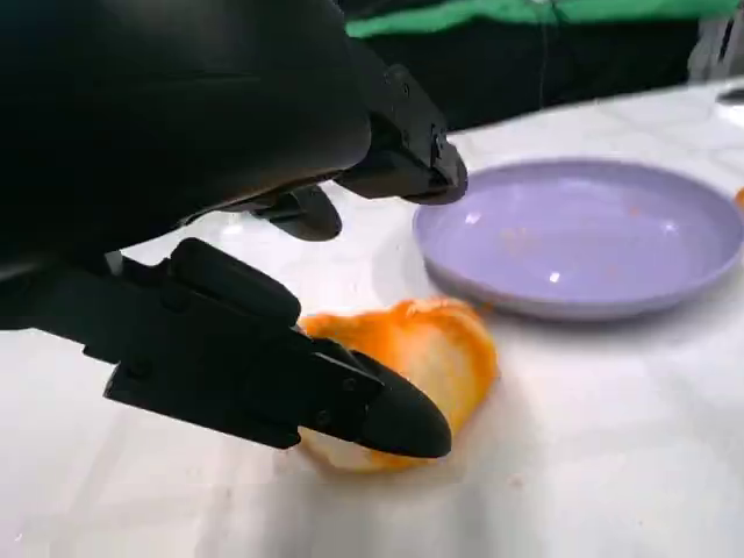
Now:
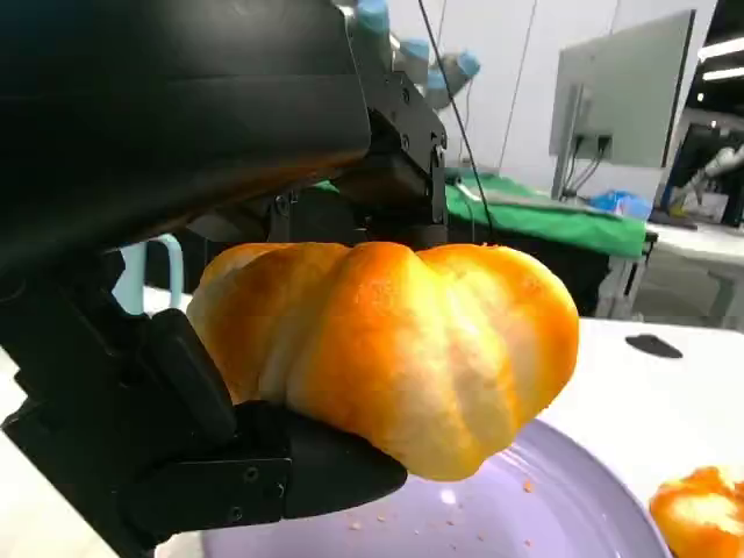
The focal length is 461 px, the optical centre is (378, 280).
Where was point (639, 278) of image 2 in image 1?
[736, 37]
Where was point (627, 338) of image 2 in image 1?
[719, 96]
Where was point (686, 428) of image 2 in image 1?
out of view
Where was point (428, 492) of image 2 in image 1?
[557, 227]
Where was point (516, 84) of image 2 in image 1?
out of view
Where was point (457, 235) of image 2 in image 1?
[527, 44]
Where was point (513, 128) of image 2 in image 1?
out of view
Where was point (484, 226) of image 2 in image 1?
[554, 26]
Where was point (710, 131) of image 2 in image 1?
out of view
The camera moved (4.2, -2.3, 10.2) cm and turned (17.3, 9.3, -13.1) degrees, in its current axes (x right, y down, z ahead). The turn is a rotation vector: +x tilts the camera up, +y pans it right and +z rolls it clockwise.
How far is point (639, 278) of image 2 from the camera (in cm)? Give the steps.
In image 1: (736, 37)
Lens distortion: small
Corrected for the turn = (736, 37) rotated by (-17.3, -9.3, 13.1) degrees = (631, 271)
Disparity in x = 631 − 639 = -8 px, too small to triangulate
Depth by eye ≈ 92.5 cm
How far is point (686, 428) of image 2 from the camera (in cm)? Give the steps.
In image 1: out of view, so can't triangulate
Depth by eye ≈ 35.0 cm
